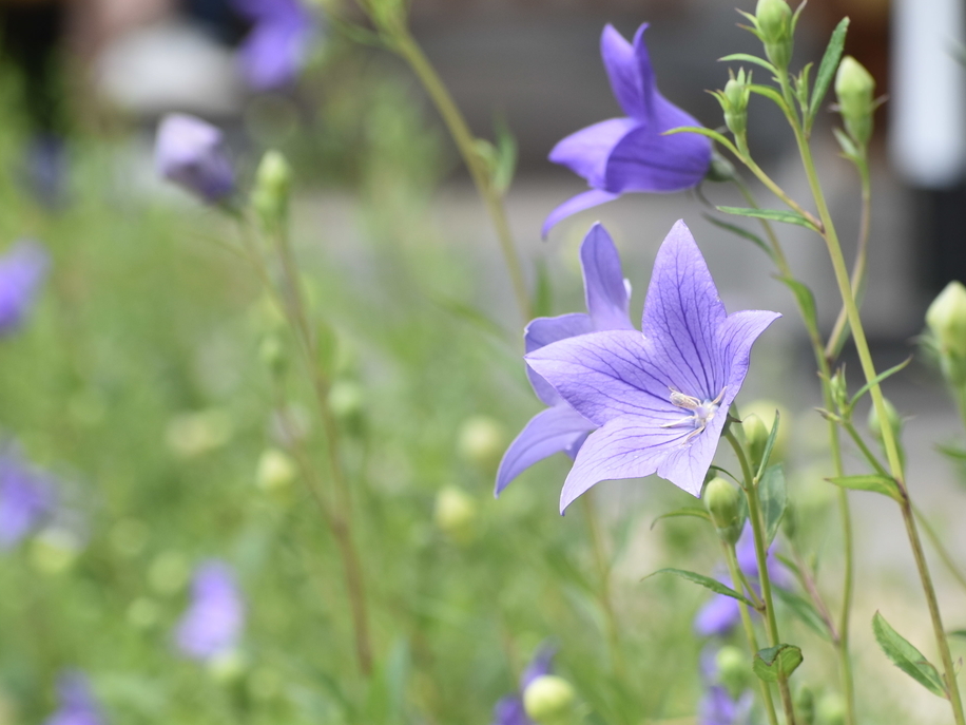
the flower petal at x=687, y=318 major axis length ... 4 cm
estimated depth of the balloon flower bud at x=955, y=326 ... 47 cm
depth at the flower petal at x=687, y=318 ... 44 cm
the purple balloon flower at x=655, y=378 range from camera ... 45 cm
